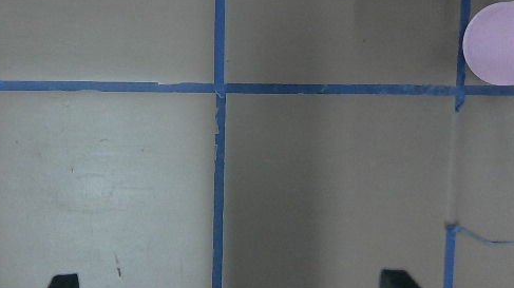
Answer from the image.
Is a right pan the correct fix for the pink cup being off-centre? Yes.
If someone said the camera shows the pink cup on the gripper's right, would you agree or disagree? Agree.
